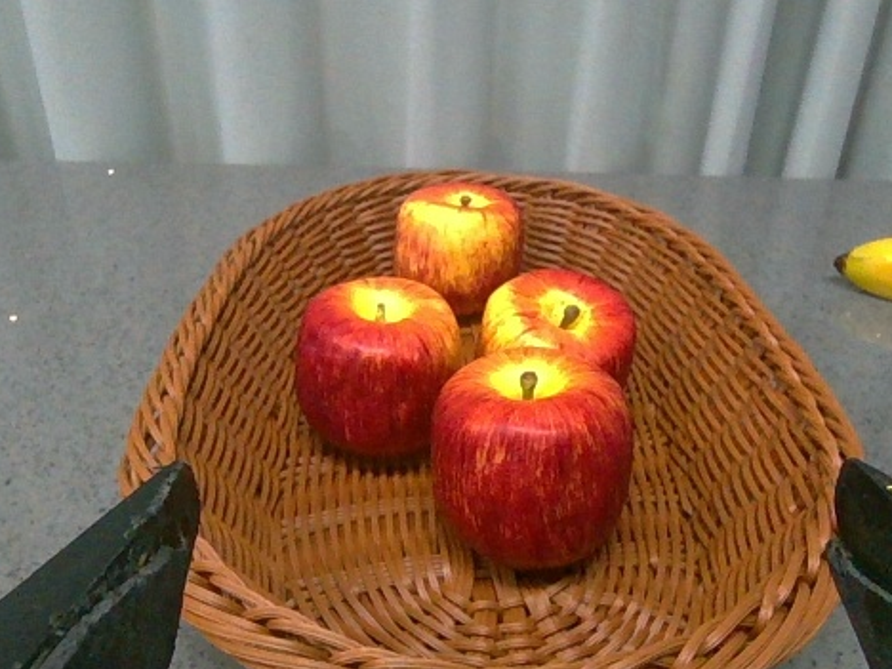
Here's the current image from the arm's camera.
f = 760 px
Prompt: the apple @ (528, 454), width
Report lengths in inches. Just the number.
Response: 2.5

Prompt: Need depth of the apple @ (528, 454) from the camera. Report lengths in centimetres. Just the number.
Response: 22.9

